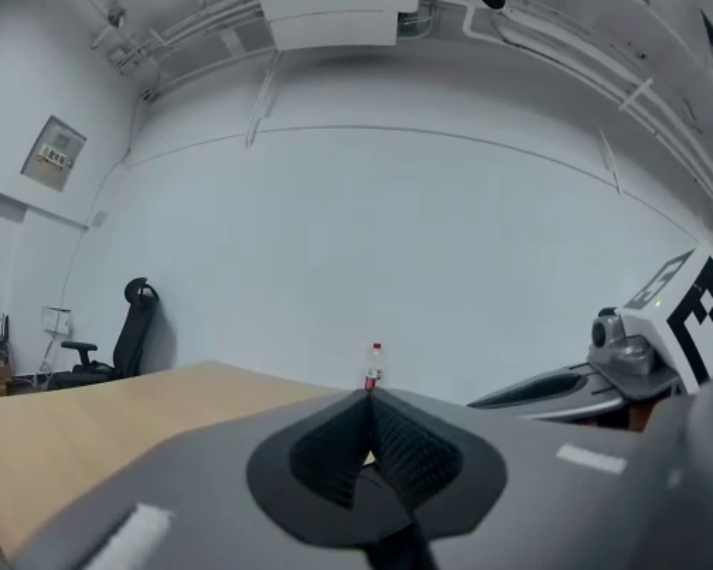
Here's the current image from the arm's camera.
Depth reading at the spot at pixel column 412, row 265? [cm] Just the number. 96.2
Work out how much farther the spot at pixel column 416, row 195 lies from the camera than the bottle seen at column 375, row 365 does. [cm] Just the number. 15.5
From the camera, how far is the spot at pixel column 307, row 395? [cm] Just the number. 79.2
Could you estimate how far the spot at pixel column 302, row 238 is from the camera? [cm] Just the number. 103.8
Estimate how far from the lens the spot at pixel column 364, row 317 is. [cm] Just the number. 95.1
The spot at pixel column 302, row 238 from the bottle seen at column 375, row 365, distance? [cm] Just the number. 69.4
